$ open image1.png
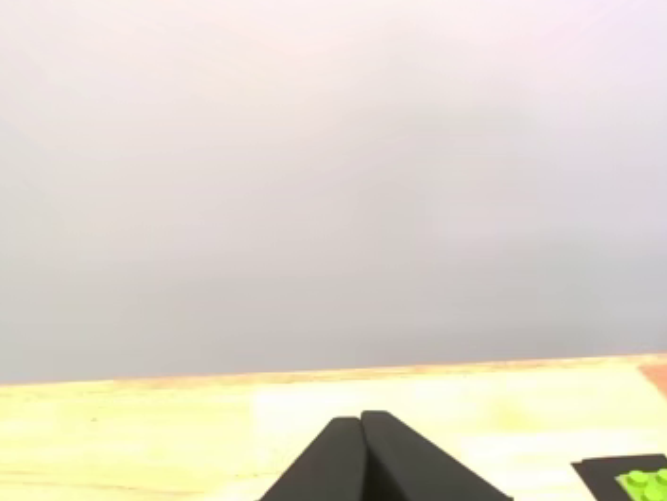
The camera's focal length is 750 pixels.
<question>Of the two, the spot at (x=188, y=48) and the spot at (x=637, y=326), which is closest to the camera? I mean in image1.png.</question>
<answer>spot at (x=188, y=48)</answer>
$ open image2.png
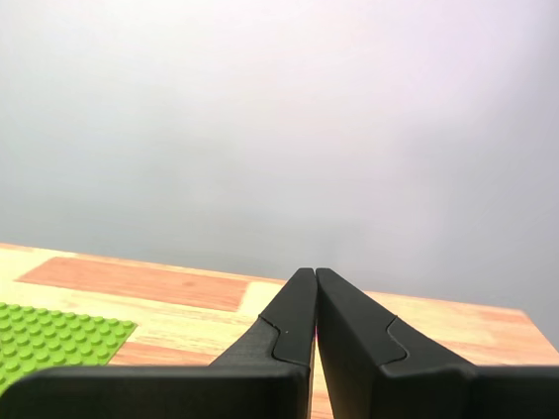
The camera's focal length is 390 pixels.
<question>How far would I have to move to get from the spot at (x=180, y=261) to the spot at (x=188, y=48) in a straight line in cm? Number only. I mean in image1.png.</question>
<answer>27.3</answer>
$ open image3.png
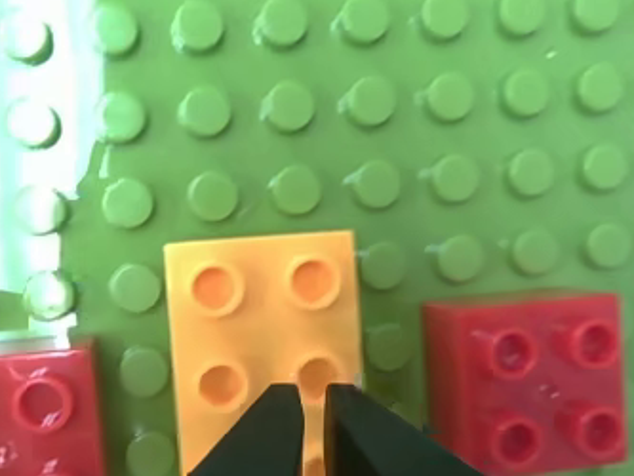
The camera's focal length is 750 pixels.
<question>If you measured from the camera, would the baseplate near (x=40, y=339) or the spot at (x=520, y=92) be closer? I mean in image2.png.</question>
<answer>baseplate near (x=40, y=339)</answer>
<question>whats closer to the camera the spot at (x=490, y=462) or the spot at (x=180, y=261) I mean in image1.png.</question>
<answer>spot at (x=490, y=462)</answer>
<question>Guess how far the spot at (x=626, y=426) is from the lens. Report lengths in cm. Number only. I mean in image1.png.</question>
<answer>44.8</answer>
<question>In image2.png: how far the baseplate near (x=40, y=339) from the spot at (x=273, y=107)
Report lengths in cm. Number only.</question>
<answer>73.9</answer>
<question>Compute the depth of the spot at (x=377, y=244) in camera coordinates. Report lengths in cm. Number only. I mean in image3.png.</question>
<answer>15.1</answer>
